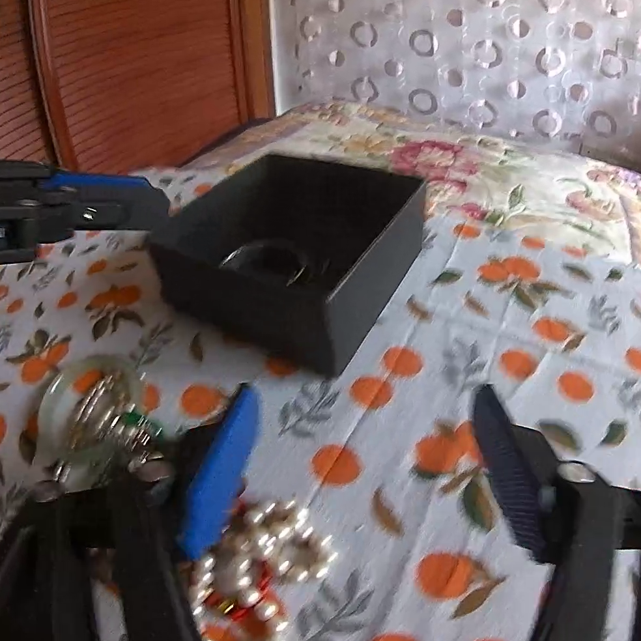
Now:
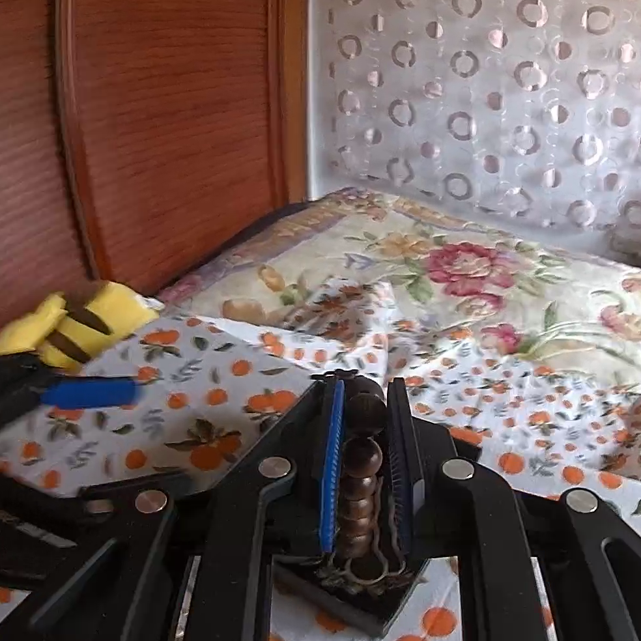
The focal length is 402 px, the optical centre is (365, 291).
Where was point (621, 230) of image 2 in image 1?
[589, 140]
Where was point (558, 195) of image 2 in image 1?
[523, 106]
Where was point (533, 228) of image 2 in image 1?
[499, 139]
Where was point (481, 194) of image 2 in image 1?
[445, 107]
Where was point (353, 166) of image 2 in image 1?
[318, 89]
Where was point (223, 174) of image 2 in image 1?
[188, 90]
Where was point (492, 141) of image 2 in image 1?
[455, 56]
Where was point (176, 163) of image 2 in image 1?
[142, 81]
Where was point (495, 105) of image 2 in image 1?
[456, 22]
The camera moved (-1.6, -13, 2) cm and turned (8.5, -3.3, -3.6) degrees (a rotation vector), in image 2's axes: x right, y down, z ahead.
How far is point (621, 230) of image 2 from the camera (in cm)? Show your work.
Same point in image 1: (589, 140)
Lens distortion: too large to triangulate
Depth ≈ 169.7 cm
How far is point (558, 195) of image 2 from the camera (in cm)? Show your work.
Same point in image 1: (523, 106)
Lens distortion: too large to triangulate
Depth ≈ 179.1 cm
